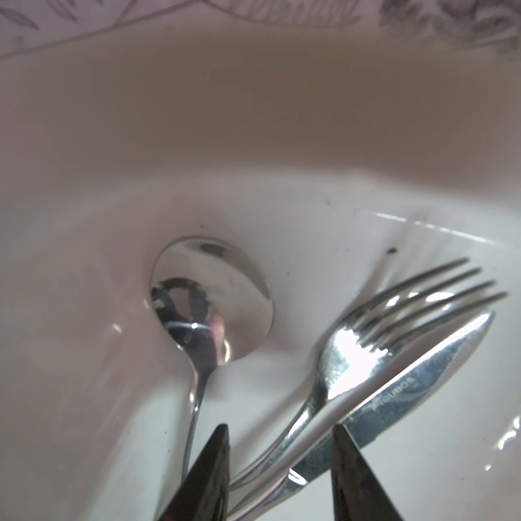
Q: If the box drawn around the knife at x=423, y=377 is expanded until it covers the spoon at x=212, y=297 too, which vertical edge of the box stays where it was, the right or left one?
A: Right.
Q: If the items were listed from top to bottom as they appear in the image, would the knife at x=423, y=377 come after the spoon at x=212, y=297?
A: Yes.
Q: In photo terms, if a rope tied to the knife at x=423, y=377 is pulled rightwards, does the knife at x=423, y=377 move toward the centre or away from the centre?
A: Away from the centre.
